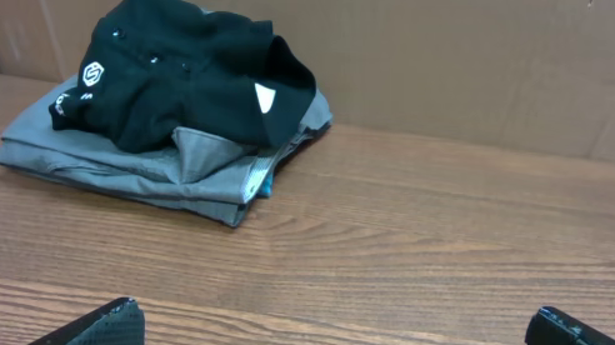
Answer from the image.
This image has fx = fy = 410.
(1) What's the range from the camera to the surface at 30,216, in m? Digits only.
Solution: 0.371
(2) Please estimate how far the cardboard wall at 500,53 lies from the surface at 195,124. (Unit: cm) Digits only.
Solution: 41.1
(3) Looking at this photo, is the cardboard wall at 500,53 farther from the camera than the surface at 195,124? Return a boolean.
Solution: true
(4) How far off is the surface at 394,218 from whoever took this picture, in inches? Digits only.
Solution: 16.5
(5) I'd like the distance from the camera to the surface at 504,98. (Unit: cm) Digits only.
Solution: 56.3
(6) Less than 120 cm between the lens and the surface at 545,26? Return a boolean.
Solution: true
